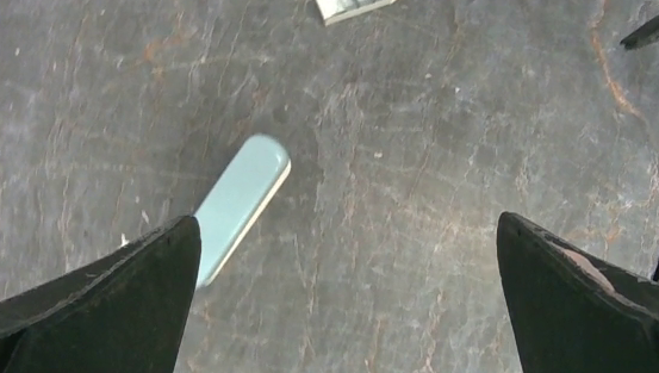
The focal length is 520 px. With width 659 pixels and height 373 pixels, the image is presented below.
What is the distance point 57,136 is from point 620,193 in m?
0.408

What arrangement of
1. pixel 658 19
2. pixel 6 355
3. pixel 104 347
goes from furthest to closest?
pixel 658 19 → pixel 104 347 → pixel 6 355

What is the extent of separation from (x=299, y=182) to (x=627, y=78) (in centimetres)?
27.3

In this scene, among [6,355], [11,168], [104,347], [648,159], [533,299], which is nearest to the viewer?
[6,355]

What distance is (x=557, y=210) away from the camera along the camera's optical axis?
1.231 ft

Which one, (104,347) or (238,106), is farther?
(238,106)

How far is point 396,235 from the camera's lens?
364mm

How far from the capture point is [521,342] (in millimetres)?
126

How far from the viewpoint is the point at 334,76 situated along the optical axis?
1.232ft

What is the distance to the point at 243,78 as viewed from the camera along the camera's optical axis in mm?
370

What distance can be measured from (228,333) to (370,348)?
0.095 m

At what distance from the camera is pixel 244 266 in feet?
1.158

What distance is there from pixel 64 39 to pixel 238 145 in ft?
0.471

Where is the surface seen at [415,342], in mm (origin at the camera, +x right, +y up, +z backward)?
(59, -106, -355)

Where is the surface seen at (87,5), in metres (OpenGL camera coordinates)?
(-0.173, 0.130, -0.368)

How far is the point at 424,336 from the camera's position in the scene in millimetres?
356

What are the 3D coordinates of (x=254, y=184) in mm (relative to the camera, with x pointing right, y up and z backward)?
(-44, 2, -309)

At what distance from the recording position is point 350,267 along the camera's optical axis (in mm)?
358

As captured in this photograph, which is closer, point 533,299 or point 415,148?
point 533,299

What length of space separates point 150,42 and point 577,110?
1.060 ft

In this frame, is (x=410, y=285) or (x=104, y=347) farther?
(x=410, y=285)

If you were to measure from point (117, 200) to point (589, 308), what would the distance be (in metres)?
0.323

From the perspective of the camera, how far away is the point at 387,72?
379 millimetres
